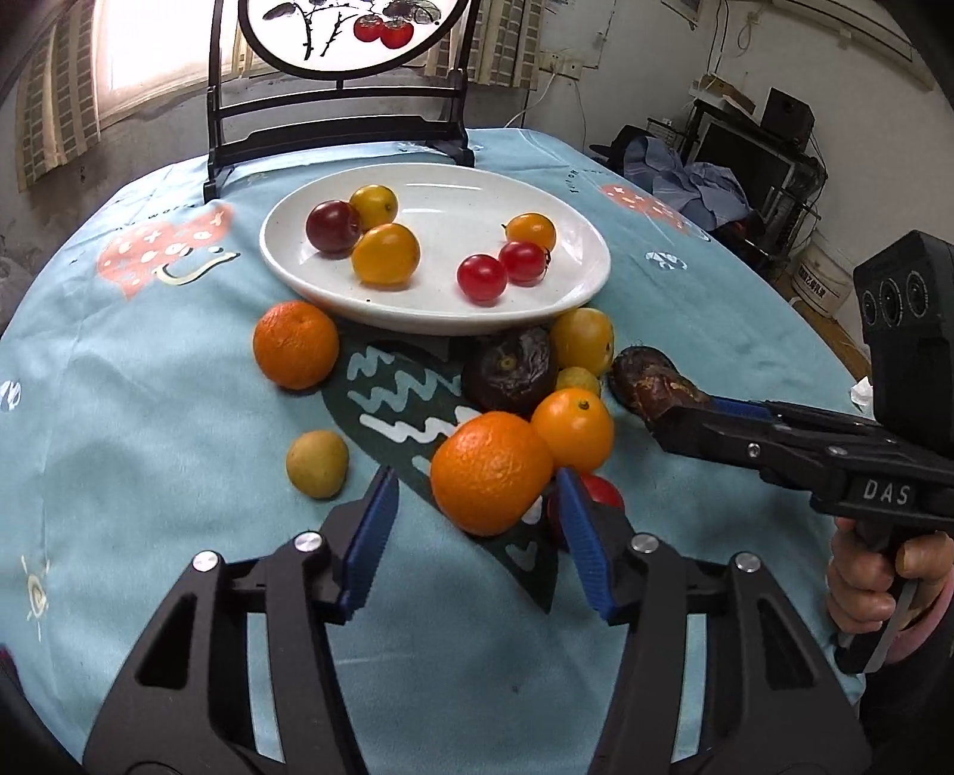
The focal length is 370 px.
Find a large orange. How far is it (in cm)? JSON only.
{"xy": [492, 469], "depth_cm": 11.6}
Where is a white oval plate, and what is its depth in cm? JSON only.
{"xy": [455, 211], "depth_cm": 31.5}
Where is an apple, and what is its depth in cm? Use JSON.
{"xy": [333, 227], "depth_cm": 21.6}
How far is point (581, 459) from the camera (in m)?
0.138
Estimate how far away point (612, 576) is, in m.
0.068
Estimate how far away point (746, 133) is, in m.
0.908
